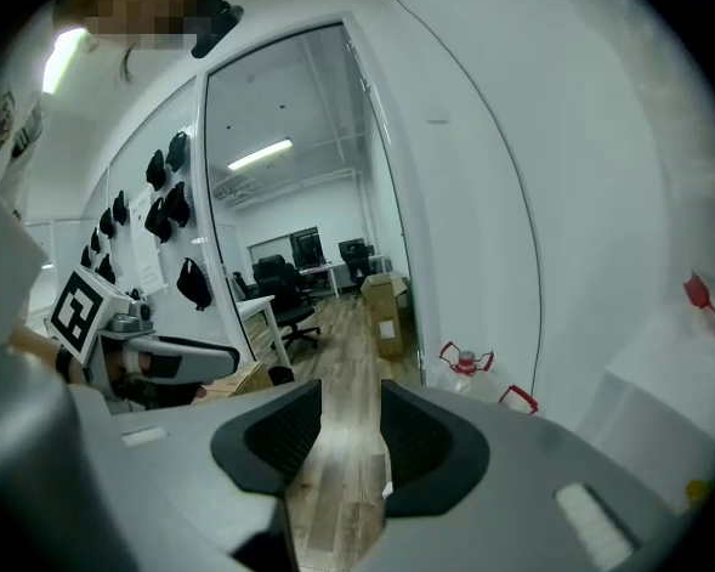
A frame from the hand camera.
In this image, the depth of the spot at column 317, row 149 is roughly 10.4 feet.
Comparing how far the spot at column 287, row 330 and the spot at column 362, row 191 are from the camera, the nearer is the spot at column 287, row 330.
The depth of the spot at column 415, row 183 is 2.1 feet.
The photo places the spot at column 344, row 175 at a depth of 13.7 feet.
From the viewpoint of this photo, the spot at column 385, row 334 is 5.1 feet away.
